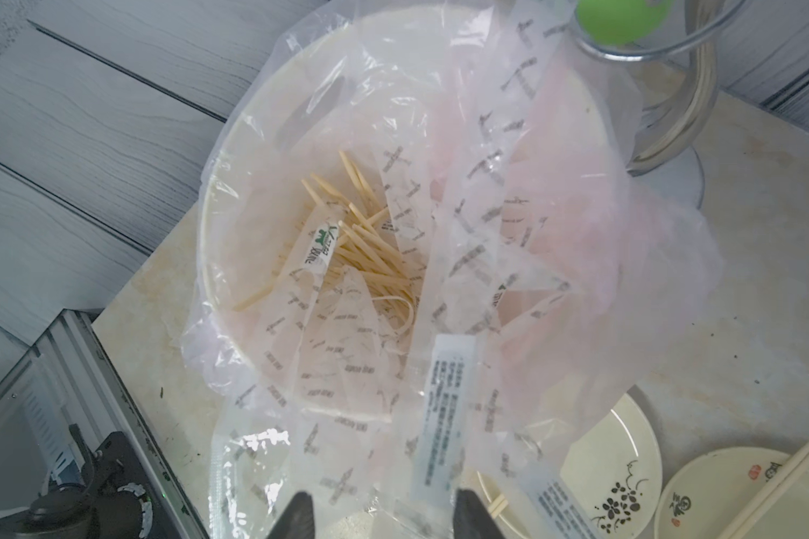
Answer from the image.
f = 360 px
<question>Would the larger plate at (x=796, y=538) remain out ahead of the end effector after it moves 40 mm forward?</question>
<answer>Yes</answer>
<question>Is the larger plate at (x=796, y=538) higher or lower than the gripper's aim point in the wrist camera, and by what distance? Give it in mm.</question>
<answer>188 mm down</answer>
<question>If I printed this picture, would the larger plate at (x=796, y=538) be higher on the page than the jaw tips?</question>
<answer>No</answer>
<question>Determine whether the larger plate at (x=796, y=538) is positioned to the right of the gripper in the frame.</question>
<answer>Yes</answer>
